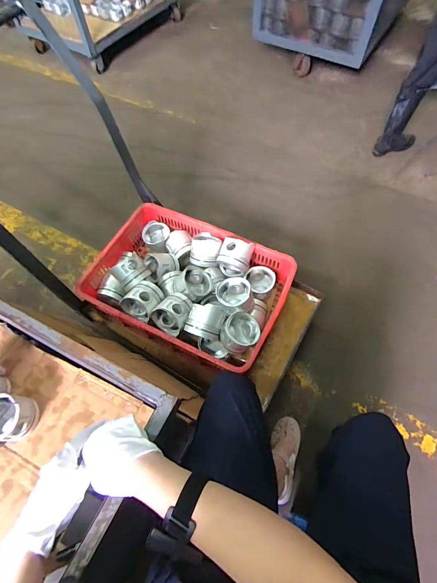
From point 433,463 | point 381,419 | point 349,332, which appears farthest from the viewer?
point 349,332

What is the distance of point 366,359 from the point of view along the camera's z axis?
4.030 ft

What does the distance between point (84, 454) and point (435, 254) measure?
62.55 inches

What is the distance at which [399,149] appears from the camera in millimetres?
1633

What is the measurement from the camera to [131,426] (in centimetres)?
42.8

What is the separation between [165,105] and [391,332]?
6.119 ft

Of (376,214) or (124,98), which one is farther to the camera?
(124,98)

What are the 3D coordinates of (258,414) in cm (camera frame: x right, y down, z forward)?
(8.5, 25.9, 65.8)

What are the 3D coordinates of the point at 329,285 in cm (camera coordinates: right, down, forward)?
(48.1, -2.5, 135.5)

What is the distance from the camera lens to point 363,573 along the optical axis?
1.725ft

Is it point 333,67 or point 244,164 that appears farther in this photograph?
point 333,67

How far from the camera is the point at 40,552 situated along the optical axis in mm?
347

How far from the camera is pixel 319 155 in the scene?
63.91 inches

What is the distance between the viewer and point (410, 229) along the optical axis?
1.501m

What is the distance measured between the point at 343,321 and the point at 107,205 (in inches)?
45.55

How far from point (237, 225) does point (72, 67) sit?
85.2 cm

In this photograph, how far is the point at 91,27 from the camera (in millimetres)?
1951

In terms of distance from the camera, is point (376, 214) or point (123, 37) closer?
point (376, 214)

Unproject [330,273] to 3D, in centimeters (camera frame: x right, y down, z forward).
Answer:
(48.4, -7.9, 134.9)

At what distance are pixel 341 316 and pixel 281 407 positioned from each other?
467mm

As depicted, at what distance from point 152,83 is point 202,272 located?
175.9cm

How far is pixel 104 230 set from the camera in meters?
1.430

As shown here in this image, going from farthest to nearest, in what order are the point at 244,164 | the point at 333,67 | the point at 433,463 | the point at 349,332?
the point at 333,67, the point at 244,164, the point at 349,332, the point at 433,463
